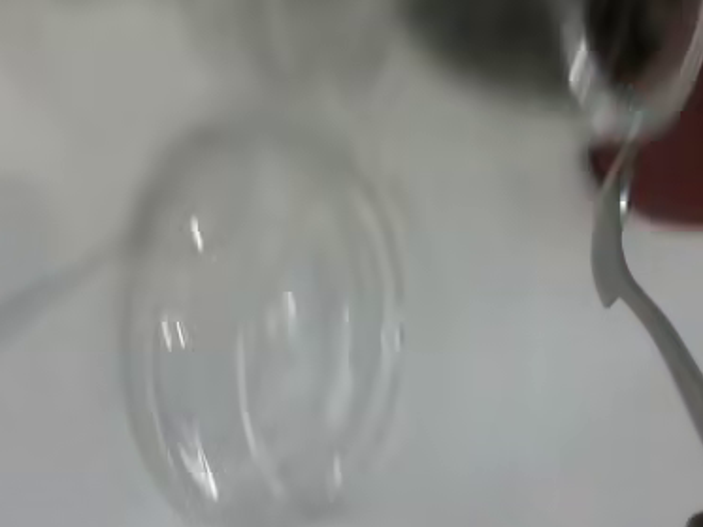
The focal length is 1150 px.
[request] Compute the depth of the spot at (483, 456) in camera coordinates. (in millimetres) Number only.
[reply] 350
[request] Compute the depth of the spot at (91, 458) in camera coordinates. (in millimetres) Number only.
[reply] 221
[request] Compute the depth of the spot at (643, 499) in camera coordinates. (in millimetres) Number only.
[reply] 461
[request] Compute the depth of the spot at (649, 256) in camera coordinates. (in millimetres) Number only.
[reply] 447
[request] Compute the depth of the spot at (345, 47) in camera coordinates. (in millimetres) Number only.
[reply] 276
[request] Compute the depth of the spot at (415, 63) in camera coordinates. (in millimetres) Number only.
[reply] 302
